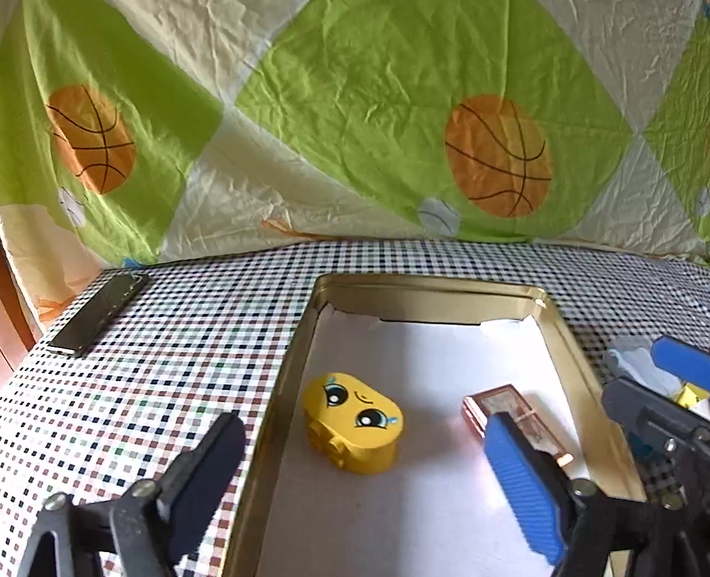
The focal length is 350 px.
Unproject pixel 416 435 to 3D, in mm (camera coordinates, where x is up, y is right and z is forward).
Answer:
(-92, 39, 201)

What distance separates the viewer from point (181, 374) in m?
0.258

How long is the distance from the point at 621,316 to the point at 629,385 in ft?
0.983

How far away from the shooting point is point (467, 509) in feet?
0.506

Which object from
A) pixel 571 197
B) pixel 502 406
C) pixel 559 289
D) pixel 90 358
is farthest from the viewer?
pixel 571 197

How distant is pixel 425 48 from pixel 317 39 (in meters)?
0.114

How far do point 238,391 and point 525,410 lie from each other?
20.6 cm

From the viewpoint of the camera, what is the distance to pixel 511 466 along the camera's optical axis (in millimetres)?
83

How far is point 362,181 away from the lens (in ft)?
1.326

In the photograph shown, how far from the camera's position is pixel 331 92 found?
0.332m

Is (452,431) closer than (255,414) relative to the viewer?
Yes

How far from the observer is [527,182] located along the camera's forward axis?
15.41 inches

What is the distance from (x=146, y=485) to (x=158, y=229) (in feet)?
1.320

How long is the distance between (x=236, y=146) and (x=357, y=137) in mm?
143

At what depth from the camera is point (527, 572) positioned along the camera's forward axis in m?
0.115

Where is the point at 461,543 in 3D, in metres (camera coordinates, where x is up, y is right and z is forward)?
(-0.130, 0.055, 0.136)

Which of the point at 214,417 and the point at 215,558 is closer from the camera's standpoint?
the point at 215,558

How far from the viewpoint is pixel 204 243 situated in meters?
0.418

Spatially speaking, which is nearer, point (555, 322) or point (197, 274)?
point (555, 322)

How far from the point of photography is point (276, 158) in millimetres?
385

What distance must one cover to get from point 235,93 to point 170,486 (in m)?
0.389

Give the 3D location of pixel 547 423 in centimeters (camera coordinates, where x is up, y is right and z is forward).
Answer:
(-9.1, 13.5, 19.9)

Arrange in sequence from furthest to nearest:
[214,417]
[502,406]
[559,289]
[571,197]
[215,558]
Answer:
[571,197]
[559,289]
[214,417]
[502,406]
[215,558]
